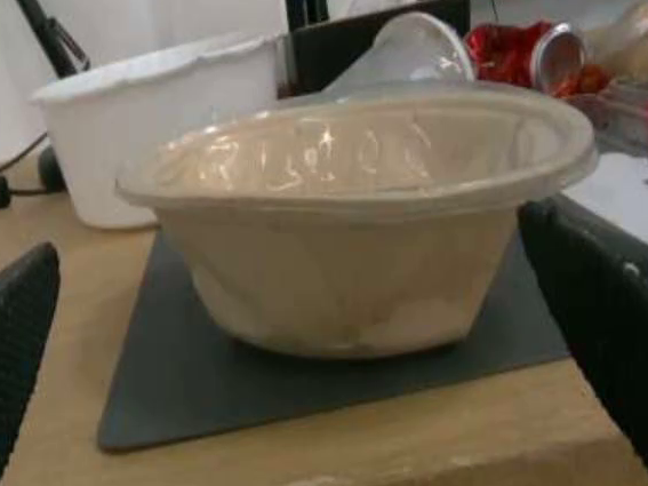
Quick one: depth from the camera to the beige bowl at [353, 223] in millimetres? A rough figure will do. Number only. 186
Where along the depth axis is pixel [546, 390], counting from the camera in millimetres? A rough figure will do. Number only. 210
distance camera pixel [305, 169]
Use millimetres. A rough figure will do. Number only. 305
